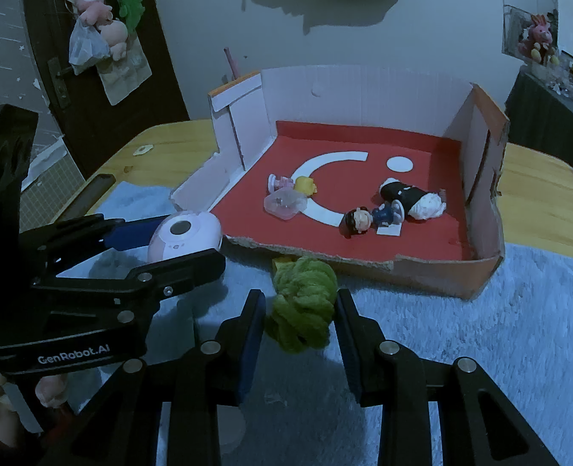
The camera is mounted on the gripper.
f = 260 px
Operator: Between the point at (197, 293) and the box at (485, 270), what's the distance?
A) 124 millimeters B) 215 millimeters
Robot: B)
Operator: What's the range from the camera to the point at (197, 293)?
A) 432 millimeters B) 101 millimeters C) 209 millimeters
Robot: C)
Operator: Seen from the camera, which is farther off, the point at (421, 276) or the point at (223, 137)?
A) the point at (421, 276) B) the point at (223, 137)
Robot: B)
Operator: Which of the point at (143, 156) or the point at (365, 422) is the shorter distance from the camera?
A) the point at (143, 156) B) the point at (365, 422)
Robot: B)
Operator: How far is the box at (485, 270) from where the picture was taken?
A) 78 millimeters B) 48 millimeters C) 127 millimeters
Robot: C)
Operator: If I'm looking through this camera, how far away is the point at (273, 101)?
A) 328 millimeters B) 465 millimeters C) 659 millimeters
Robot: A)
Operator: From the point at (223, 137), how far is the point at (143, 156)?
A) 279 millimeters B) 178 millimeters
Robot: A)
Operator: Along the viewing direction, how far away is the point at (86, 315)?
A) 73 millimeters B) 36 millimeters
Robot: A)
